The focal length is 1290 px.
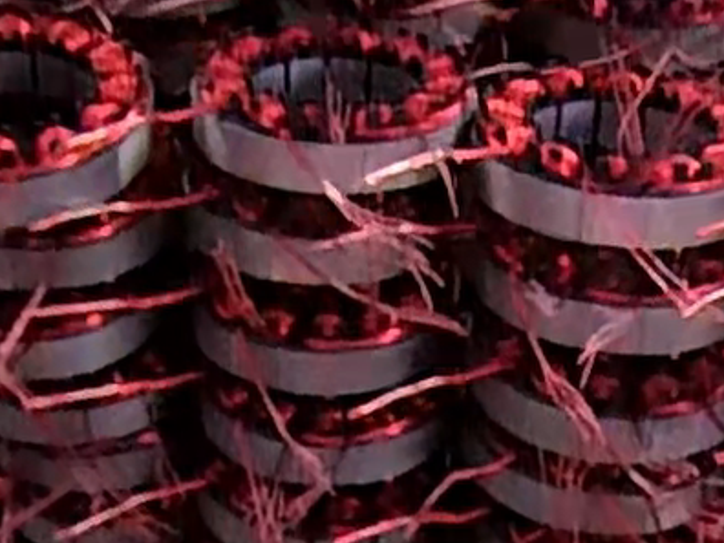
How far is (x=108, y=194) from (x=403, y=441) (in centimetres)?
12.2

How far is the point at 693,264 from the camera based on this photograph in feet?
1.221

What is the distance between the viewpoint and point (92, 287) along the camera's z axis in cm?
41.4

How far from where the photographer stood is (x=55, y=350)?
1.347ft

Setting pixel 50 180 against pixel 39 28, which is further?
pixel 39 28

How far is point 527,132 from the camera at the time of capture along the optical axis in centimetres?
37.0

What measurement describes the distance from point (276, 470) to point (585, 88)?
156mm

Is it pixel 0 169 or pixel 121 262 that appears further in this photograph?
pixel 121 262

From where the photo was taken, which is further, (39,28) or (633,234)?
(39,28)

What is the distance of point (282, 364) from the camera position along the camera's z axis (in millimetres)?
388

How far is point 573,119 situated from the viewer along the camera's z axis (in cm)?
41.0

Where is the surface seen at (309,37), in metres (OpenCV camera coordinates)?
(-0.018, -0.079, 0.432)

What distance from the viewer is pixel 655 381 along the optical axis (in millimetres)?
372

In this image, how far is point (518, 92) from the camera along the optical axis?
406 millimetres

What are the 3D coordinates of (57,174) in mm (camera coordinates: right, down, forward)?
(-88, -28, 371)

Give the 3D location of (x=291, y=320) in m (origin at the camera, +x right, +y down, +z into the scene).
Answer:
(-0.022, 0.015, 0.399)

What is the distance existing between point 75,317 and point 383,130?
11.5cm

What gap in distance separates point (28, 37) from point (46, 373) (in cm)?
10.9

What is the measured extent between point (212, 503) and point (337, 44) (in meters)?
0.162

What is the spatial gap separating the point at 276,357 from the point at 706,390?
0.127 metres

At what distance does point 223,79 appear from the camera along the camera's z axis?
395 mm
